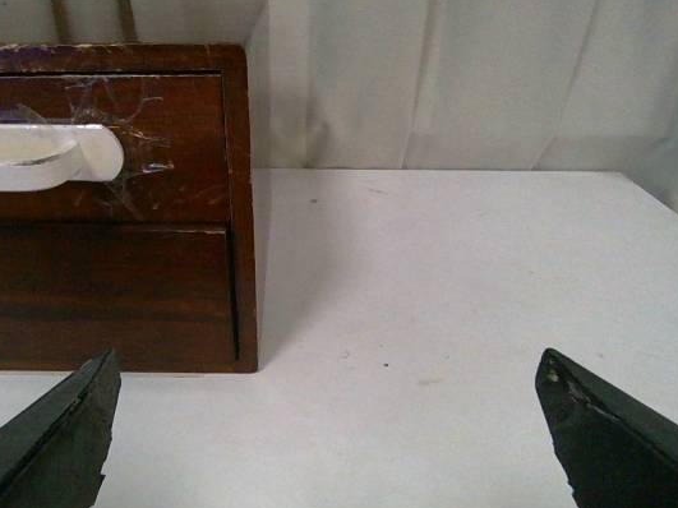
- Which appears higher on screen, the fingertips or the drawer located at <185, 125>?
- In the picture, the drawer located at <185, 125> appears higher than the fingertips.
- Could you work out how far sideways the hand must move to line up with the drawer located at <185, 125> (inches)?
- To be in line with the drawer located at <185, 125>, the fingertips should slide 2.1in left.
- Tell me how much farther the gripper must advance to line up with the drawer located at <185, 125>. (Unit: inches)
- Moving straight along its axis, the tool tip reaches the level of the drawer located at <185, 125> after 6.9in.
